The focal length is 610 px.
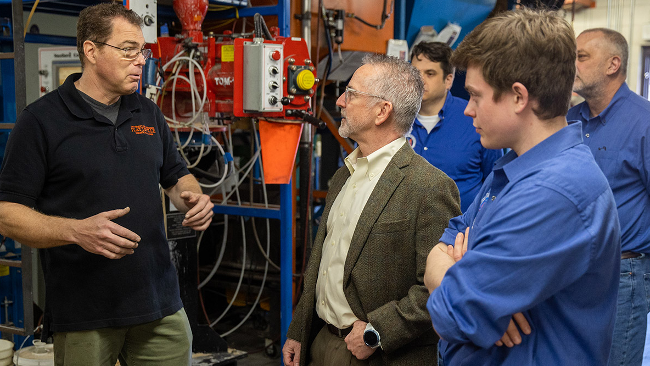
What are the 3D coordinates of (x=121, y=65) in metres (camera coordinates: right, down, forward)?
(-0.69, -0.40, 2.10)

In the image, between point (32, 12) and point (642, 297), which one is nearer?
point (642, 297)

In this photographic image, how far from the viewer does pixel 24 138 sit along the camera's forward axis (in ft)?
6.32

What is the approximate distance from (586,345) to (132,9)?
2180 millimetres

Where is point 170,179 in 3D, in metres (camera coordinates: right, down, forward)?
(-0.60, -0.01, 2.39)

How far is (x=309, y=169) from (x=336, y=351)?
1833 mm

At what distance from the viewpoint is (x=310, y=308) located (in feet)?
6.60

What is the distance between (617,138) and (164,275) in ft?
6.02

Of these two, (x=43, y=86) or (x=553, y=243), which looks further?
(x=43, y=86)

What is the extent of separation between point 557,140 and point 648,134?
1439 millimetres

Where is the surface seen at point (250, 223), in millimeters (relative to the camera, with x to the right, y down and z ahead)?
(-525, 289, 4343)

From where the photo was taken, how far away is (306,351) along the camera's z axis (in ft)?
6.59

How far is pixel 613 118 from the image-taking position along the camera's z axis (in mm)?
2504

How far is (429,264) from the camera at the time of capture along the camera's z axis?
1.35 m

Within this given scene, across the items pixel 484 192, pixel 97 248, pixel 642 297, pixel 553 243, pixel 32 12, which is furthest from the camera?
pixel 32 12

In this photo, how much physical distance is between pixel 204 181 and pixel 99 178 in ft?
5.82

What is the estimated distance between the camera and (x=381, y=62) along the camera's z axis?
2055 millimetres

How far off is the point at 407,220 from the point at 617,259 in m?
0.73

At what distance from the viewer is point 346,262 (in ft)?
6.13

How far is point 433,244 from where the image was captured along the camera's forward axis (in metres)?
1.82

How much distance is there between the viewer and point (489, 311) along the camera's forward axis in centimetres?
111

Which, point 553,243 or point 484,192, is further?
point 484,192

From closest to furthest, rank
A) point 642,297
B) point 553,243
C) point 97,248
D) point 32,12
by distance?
point 553,243 → point 97,248 → point 642,297 → point 32,12
